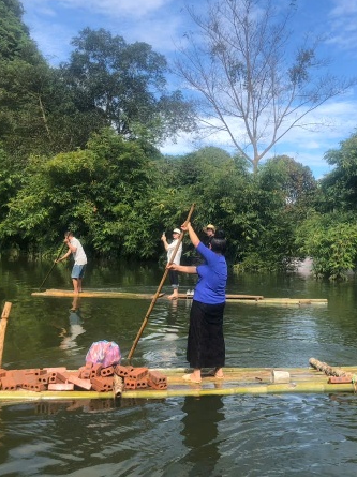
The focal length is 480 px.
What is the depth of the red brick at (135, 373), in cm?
554.3
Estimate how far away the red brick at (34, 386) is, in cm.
530.9
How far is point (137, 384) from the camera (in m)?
5.508
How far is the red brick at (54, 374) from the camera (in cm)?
541.4
